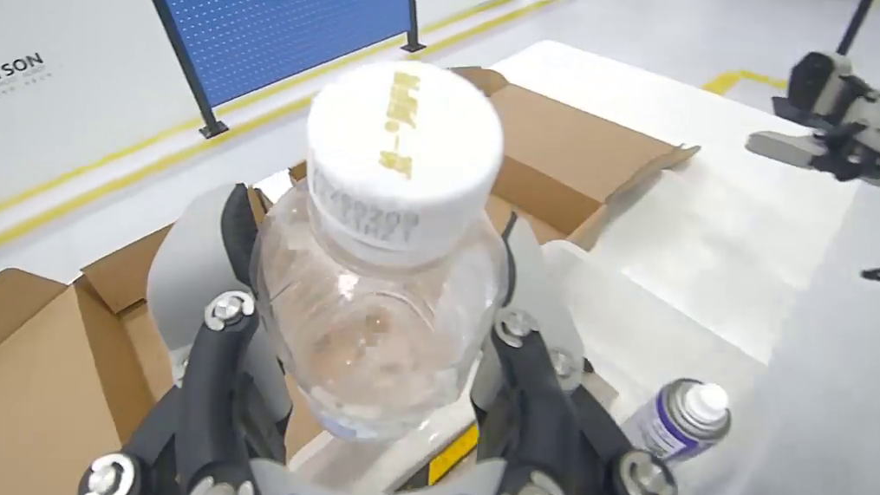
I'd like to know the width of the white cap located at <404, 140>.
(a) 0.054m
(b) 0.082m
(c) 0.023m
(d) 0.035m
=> d
